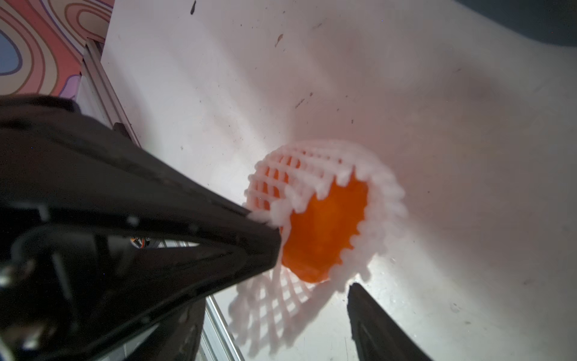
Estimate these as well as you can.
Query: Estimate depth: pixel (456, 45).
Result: 0.114 meters
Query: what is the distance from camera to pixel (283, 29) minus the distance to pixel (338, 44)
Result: 0.023 meters
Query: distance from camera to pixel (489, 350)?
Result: 0.114 meters
